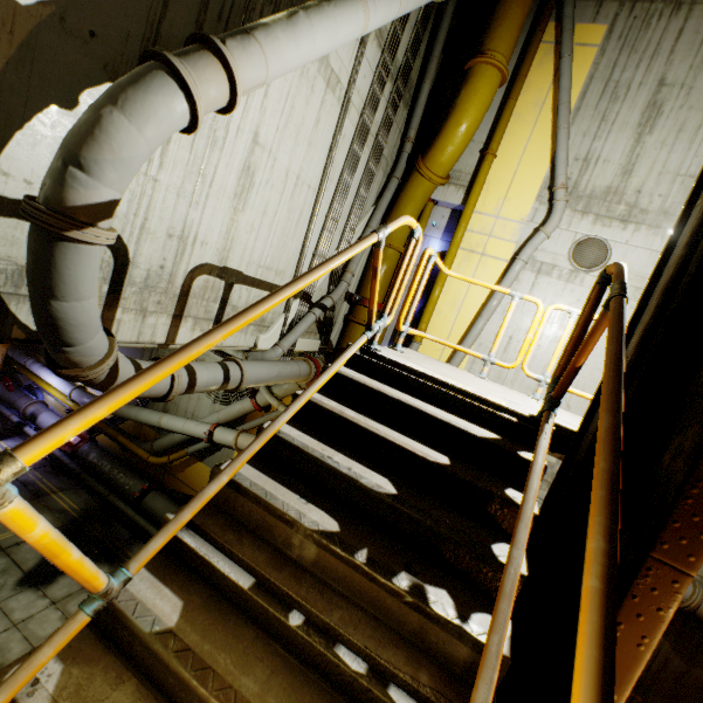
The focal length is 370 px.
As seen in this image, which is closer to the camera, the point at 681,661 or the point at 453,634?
the point at 453,634

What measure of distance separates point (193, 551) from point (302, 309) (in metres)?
6.54

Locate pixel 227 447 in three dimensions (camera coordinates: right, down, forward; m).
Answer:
(-4.08, 3.17, 12.24)

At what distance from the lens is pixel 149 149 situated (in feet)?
10.3

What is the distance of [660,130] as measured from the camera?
26.4 ft

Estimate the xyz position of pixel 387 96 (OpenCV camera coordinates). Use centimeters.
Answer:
(81, -571, 848)

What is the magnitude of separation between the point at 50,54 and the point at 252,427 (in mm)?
9533

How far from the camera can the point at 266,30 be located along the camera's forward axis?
12.3 feet

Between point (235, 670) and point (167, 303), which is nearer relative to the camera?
point (235, 670)

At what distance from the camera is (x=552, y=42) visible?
8.84 metres

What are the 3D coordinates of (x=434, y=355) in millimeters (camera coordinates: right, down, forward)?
(2156, 99, 9751)

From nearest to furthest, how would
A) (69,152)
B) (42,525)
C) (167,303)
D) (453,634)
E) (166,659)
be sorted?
1. (42,525)
2. (166,659)
3. (453,634)
4. (69,152)
5. (167,303)

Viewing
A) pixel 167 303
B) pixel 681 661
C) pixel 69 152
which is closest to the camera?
pixel 69 152

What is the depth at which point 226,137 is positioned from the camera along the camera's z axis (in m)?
5.18

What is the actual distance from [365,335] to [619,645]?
2.84 m

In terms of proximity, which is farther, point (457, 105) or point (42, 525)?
point (457, 105)

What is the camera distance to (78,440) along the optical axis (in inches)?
525

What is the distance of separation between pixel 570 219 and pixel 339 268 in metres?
5.40

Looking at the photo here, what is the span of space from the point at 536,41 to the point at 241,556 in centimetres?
1150

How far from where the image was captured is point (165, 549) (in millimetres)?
2288

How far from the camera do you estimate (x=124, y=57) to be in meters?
3.79

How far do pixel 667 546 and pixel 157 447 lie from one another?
43.8 ft

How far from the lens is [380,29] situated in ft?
24.1
